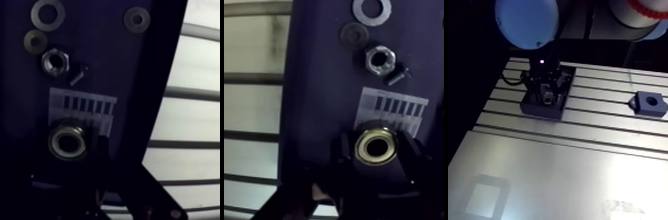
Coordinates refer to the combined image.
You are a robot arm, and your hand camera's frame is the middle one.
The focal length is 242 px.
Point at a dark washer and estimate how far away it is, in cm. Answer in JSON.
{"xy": [354, 33], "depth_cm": 14.2}
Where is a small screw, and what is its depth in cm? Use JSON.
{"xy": [397, 76], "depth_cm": 15.1}
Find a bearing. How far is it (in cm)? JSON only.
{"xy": [377, 146], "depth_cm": 17.7}
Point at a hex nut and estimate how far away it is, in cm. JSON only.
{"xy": [380, 59], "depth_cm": 14.5}
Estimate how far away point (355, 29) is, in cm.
14.0
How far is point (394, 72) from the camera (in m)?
0.152
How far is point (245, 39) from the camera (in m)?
0.150
